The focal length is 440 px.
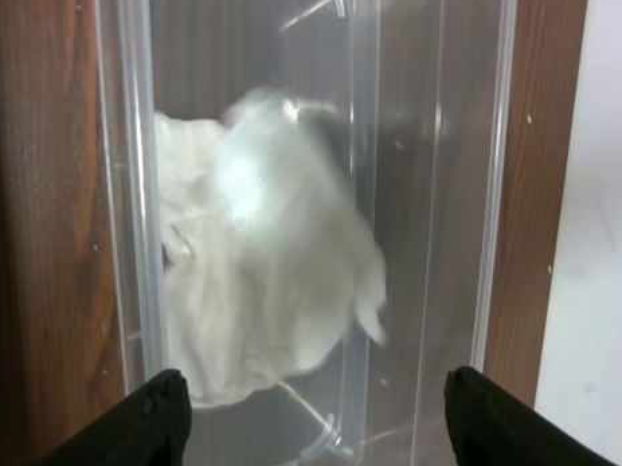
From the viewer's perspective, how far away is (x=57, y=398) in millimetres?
210

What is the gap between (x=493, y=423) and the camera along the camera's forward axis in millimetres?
73

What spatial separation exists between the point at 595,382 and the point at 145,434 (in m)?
0.384

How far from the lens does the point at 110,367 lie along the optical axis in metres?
0.219

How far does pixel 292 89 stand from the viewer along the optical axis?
0.236 m

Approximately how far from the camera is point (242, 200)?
23.3 cm

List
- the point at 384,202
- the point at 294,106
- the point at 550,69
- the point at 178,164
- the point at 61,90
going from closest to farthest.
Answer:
the point at 61,90, the point at 178,164, the point at 294,106, the point at 384,202, the point at 550,69

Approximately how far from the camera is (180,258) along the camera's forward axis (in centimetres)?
22.2

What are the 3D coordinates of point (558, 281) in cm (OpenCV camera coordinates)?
(21.0, 4.1, 36.8)

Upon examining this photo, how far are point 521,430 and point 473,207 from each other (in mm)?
266

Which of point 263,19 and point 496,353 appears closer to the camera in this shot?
point 263,19

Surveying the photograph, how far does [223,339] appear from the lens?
24.1 cm

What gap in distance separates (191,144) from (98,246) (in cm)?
6.6

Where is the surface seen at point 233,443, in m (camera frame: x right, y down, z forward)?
(-0.046, 0.125, 0.256)

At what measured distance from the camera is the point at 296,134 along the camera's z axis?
0.241 meters

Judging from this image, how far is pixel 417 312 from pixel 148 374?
0.582 feet

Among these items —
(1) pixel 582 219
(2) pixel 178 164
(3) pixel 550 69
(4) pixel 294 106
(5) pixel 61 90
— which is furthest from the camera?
(1) pixel 582 219

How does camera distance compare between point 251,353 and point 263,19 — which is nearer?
point 263,19

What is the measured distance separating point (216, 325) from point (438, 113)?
191 mm

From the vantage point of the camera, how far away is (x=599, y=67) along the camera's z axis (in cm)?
33.0

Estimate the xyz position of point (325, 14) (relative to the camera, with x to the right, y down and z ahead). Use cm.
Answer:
(0.8, -11.9, 23.6)

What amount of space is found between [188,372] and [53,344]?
6.7 centimetres
